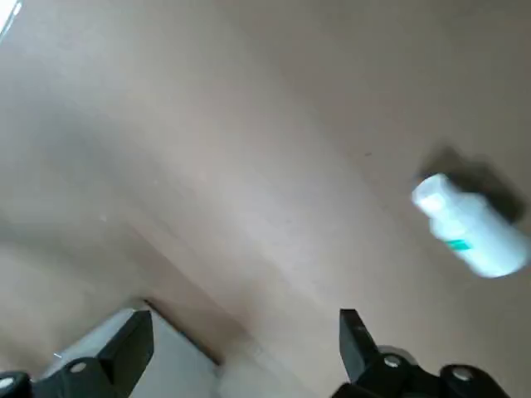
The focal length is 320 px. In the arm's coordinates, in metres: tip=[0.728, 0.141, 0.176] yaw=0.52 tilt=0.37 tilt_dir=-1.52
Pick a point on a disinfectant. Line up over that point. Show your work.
Disinfectant: at (468, 228)
Spot straight below the gripper: (289, 181)
Error right in the image: about 0.150 m
Error up in the image: about -0.017 m
Image right, in the arm's axes = (cos(yaw), sin(yaw)) = (cos(0.52), sin(0.52)) = (0.868, 0.497)
Image up, in the arm's axes = (-sin(yaw), cos(yaw)) = (-0.497, 0.868)
Move = error right * image right + error up * image up = 0.150 * (0.868, 0.497) + (-0.017) * (-0.497, 0.868) = (0.139, 0.060) m
Target = tip + move = (0.728, 0.141) + (0.139, 0.060) = (0.867, 0.201) m
Distance to move = sqrt(0.139^2 + 0.060^2) = 0.151 m
Lined up already (within 0.02 m)? 0.151 >= 0.02, so no
